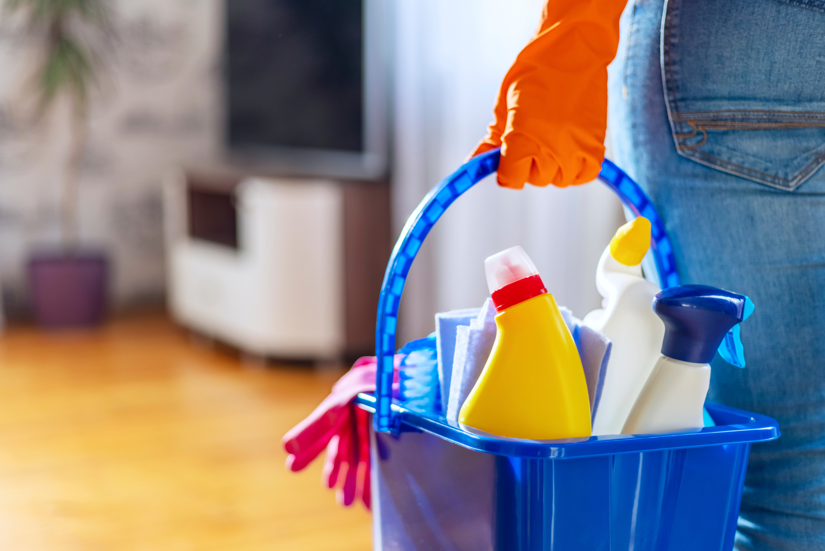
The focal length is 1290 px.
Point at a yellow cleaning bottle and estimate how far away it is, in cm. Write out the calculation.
Pixel: (528, 360)
Opposite edges: (513, 247), (536, 438)
Size in pixels = sqrt((536 - 513)^2 + (438 - 247)^2) = 192 px
Real size ≈ 14.8 cm
Depth = focal length * real size / size in pixels = 1290 * 14.8 / 192 = 99.4 cm
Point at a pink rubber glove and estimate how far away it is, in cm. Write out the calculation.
Pixel: (339, 436)
Opposite edges: (327, 487), (361, 358)
Size in pixels = sqrt((361 - 327)^2 + (487 - 358)^2) = 133 px
Real size ≈ 12.2 cm
Depth = focal length * real size / size in pixels = 1290 * 12.2 / 133 = 118.3 cm
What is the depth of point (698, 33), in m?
1.119
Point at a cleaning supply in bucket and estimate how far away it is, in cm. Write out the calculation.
Pixel: (625, 323)
Opposite edges: (619, 432), (634, 219)
Size in pixels = sqrt((634 - 619)^2 + (432 - 219)^2) = 214 px
Real size ≈ 17.9 cm
Depth = focal length * real size / size in pixels = 1290 * 17.9 / 214 = 107.9 cm
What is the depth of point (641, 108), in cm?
116.0
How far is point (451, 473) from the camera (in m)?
1.026
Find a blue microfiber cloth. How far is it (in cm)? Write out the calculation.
Pixel: (449, 345)
Opposite edges: (441, 410), (455, 310)
Size in pixels = sqrt((455 - 441)^2 + (410 - 310)^2) = 101 px
Real size ≈ 8.9 cm
Depth = focal length * real size / size in pixels = 1290 * 8.9 / 101 = 113.7 cm
